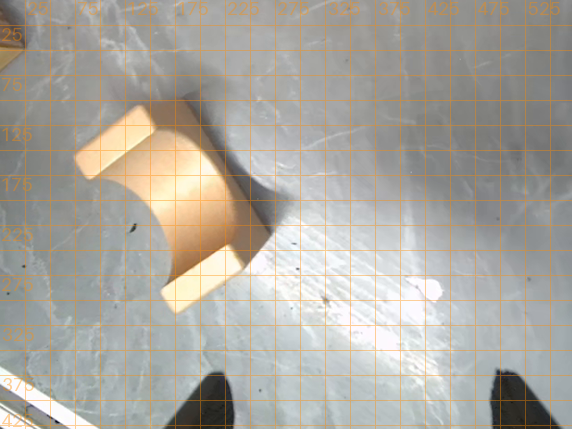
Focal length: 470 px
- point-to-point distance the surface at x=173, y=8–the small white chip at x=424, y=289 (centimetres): 13.4
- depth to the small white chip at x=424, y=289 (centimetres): 17.7
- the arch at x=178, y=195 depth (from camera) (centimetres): 17.6
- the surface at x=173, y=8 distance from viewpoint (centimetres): 17.2
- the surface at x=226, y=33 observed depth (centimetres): 17.0
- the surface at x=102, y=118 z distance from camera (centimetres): 19.1
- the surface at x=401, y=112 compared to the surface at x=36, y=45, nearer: surface at x=401, y=112
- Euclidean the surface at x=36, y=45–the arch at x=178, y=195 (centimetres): 8.0
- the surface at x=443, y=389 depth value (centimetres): 18.5
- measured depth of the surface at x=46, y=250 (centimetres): 21.2
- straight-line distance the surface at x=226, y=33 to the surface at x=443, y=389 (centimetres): 14.9
